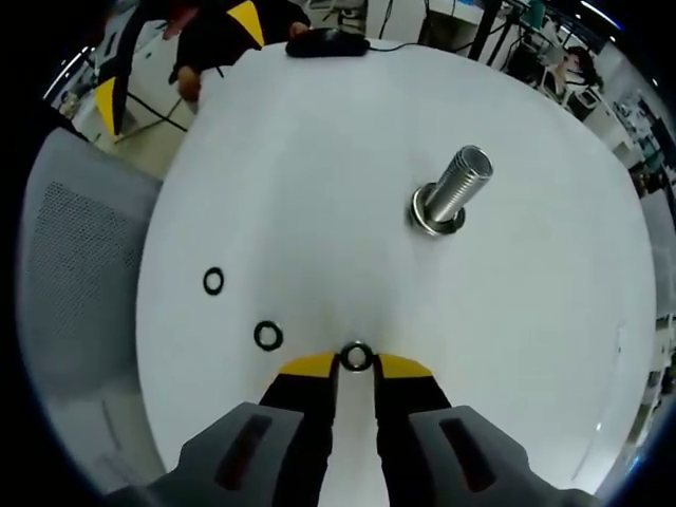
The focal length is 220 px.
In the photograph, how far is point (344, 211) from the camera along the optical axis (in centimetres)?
14.4

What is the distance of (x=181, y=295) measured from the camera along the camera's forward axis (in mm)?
130

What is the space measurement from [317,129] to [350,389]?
192mm

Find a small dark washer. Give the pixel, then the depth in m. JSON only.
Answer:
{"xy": [357, 357], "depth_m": 0.121}

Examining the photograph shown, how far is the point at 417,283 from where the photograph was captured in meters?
0.133

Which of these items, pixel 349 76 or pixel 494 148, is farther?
pixel 349 76

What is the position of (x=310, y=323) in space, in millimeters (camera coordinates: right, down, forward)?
(-21, 38, 127)

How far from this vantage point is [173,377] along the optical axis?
11.4cm

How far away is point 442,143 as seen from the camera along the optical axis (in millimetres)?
161

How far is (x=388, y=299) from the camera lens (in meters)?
0.130

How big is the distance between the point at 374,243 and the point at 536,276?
13.9 centimetres

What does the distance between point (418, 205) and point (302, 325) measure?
10.0cm

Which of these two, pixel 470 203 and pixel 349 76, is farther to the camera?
pixel 349 76

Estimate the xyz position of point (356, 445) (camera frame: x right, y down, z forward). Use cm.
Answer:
(0.7, 11.9, 10.6)

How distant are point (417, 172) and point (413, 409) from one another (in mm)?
150

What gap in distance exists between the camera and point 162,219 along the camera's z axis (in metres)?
0.145

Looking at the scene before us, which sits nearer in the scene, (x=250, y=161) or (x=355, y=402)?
(x=355, y=402)

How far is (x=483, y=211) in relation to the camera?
146 mm
